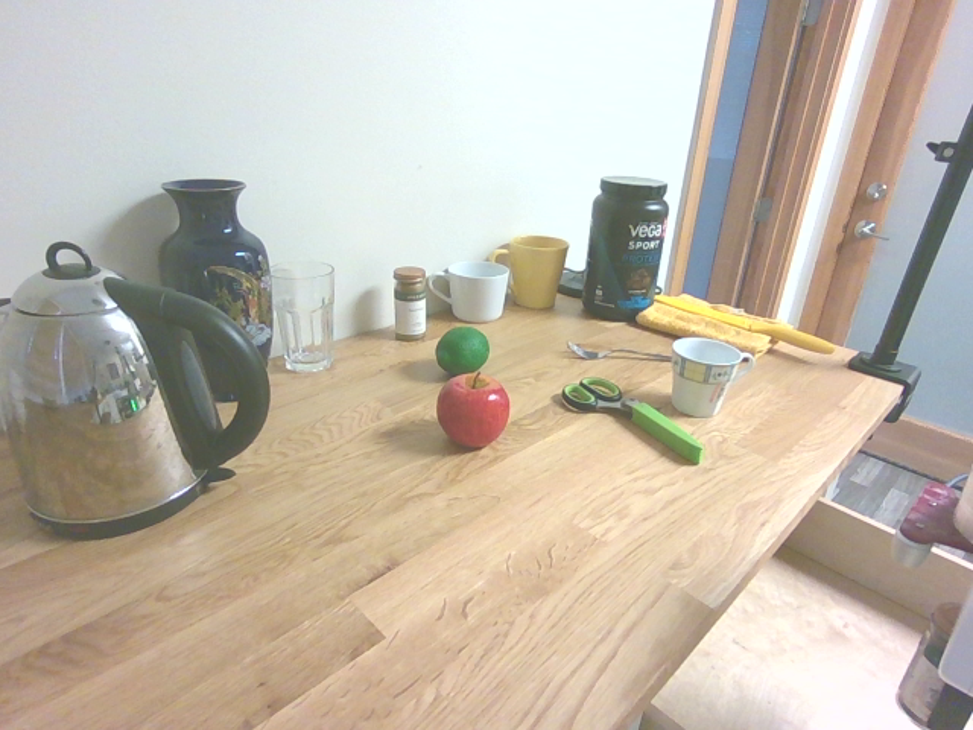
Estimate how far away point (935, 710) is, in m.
0.483
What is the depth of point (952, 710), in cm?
47.3
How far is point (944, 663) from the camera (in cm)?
40.7
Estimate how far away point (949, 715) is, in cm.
47.6
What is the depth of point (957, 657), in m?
0.400
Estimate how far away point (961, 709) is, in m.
0.467
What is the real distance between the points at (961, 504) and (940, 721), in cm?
18.8
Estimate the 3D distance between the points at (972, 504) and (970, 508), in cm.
0.4
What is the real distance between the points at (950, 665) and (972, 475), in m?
0.136
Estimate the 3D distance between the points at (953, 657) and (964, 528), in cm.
9.5
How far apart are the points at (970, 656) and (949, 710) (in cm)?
12.6
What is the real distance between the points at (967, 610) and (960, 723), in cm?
15.4
